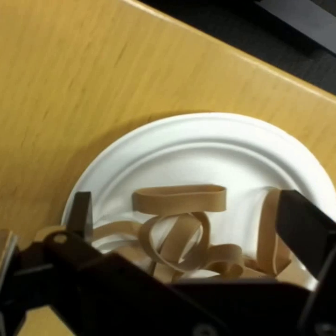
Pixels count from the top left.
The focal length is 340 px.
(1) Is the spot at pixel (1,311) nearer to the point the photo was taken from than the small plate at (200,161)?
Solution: yes
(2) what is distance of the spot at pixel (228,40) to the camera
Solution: ~97.3 cm
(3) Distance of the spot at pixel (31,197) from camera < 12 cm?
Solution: no
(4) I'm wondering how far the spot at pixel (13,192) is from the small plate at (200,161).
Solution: ~11.8 cm
